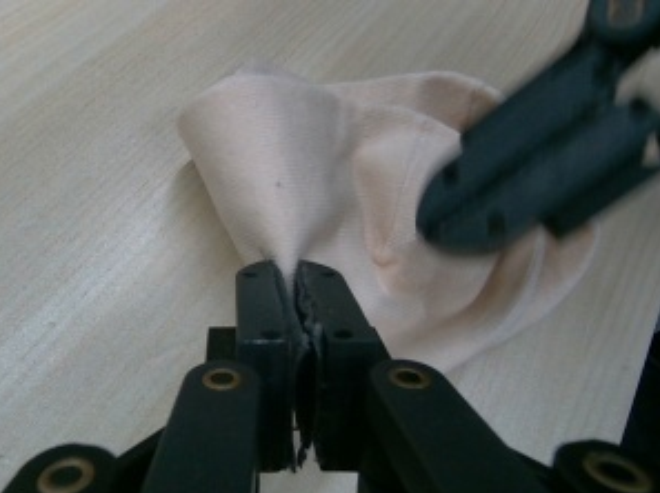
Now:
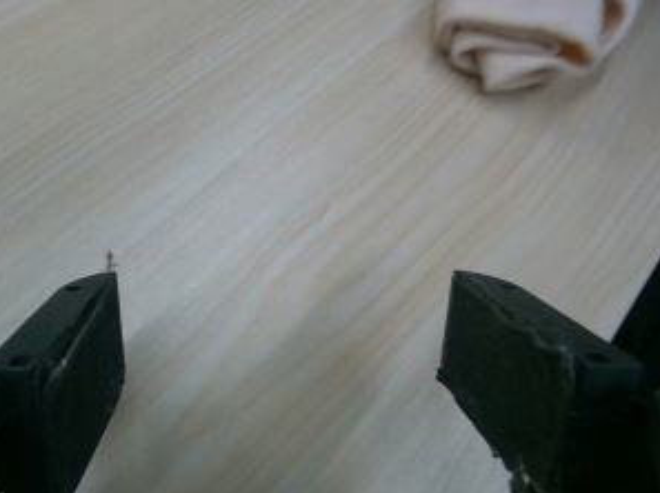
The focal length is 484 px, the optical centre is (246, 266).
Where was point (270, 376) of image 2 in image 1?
out of view
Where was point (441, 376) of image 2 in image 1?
on the gripper
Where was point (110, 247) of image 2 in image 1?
out of view
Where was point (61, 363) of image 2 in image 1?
on the gripper
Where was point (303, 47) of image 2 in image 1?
[168, 290]
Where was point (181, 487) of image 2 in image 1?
out of view
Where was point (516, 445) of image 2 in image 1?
on the gripper
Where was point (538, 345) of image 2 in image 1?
on the gripper
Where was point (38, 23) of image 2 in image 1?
out of view
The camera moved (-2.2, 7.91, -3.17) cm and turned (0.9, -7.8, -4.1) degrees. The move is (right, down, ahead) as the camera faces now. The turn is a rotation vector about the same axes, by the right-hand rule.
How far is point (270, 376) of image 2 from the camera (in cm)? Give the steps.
In image 1: out of view, so can't triangulate
Depth by eye ≈ 11.6 cm
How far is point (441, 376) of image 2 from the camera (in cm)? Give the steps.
In image 1: it moves with the camera, so can't triangulate
Depth by eye ≈ 10.6 cm
